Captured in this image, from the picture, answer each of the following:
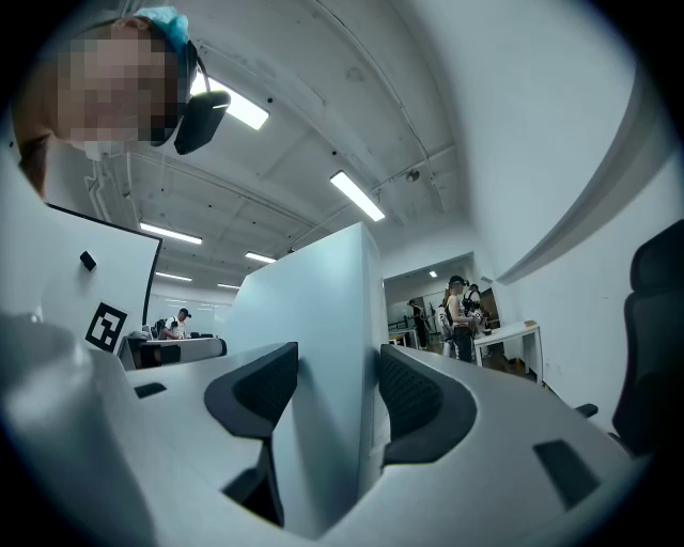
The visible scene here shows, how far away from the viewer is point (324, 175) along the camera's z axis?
7.741ft

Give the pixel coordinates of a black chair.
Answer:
(651, 342)

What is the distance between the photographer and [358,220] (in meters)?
3.488

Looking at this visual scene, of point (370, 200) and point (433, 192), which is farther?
point (433, 192)

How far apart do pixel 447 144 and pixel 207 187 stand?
3.878 meters

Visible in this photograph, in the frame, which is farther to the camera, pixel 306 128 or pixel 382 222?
pixel 382 222

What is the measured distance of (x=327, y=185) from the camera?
2.549m

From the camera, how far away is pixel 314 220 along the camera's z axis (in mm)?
3361

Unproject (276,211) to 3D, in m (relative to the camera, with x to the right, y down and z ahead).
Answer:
(-1.148, -1.074, 2.837)

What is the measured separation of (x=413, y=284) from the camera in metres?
5.765

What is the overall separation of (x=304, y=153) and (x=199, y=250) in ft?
15.571

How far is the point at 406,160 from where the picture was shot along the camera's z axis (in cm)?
204.0

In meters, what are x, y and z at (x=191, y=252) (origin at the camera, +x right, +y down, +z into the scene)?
(-4.912, -0.517, 4.344)

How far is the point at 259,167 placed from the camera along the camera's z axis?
80.21 inches

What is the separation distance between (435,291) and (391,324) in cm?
207.4

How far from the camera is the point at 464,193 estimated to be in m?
2.172

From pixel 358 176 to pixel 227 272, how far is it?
6115 mm

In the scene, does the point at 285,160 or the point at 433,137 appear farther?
the point at 285,160
